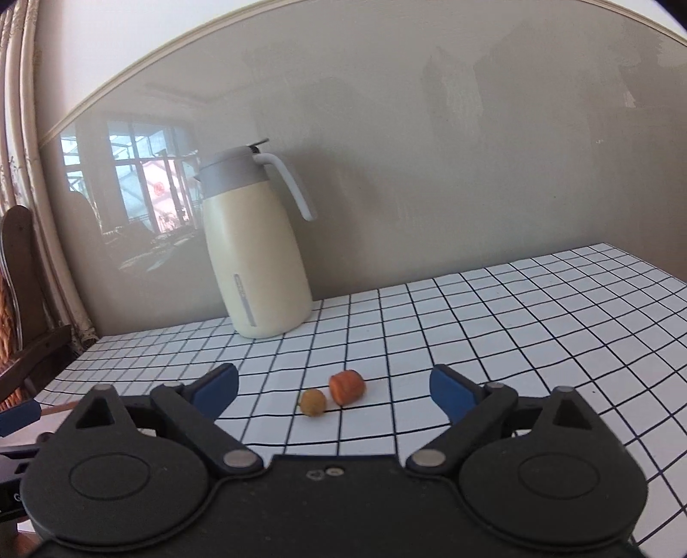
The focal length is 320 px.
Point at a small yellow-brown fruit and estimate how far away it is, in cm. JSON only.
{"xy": [312, 401], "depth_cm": 27.3}
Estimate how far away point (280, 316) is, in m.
0.440
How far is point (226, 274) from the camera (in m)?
0.423
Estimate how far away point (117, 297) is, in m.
0.617
